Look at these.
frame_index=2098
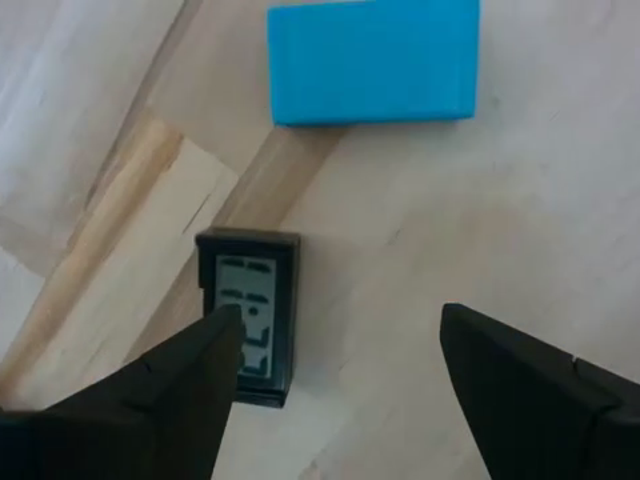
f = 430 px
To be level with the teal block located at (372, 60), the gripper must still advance 35 mm.
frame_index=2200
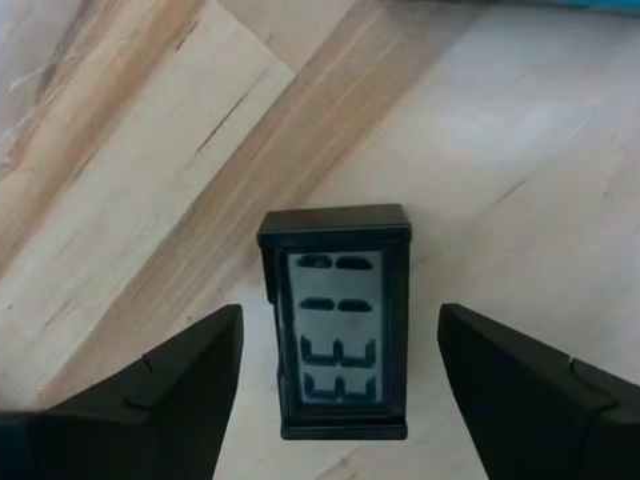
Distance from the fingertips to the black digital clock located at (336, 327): 13 mm.
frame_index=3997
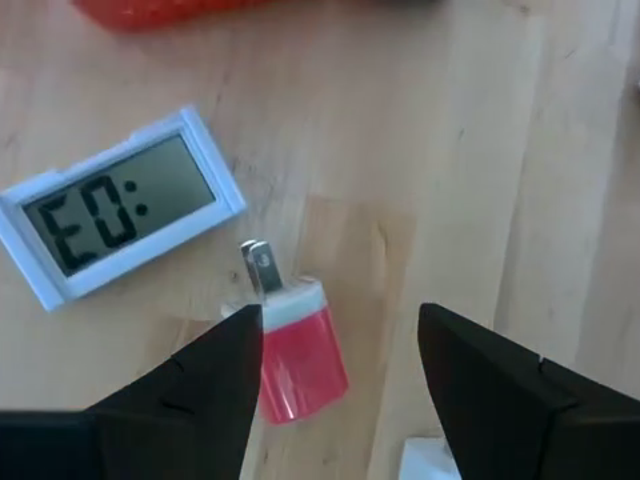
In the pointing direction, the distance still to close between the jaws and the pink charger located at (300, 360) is 5 mm.
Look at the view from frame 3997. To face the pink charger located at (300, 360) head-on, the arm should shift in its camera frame down.
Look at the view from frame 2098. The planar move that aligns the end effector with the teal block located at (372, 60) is 9 mm right and 62 mm up.
